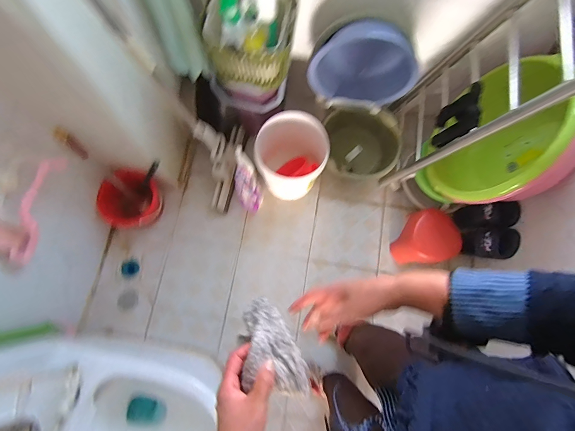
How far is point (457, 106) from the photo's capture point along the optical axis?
101.8 centimetres

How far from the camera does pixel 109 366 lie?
0.92m

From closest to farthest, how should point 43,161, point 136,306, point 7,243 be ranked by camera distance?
1. point 7,243
2. point 43,161
3. point 136,306

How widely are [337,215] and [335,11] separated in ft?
2.45

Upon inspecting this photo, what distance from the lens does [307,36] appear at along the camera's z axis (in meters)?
1.10

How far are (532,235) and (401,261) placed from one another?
446mm

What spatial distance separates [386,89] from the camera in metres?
1.09

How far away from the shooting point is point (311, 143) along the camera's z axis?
1.16 metres

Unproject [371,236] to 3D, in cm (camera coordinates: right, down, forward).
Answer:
(36.6, 9.2, 135.4)

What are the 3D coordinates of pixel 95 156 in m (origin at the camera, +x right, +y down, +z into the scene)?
(-0.646, -0.200, 1.046)

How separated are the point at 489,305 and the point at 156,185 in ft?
3.81

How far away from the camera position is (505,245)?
1.13 m

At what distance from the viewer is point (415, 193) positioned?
131.7 cm

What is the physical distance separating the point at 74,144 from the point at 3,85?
0.23 metres

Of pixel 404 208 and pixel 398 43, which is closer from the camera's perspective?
pixel 398 43

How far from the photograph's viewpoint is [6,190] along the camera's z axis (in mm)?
796

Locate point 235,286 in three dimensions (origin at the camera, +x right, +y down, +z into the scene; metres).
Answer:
(-0.221, 0.301, 1.310)

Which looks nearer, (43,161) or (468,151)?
(43,161)

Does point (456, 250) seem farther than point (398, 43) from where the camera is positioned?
Yes

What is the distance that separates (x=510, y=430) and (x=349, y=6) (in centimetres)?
113.5

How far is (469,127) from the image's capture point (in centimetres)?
99.0

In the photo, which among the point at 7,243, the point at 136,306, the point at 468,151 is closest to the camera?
the point at 7,243

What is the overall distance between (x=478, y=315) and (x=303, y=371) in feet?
0.71
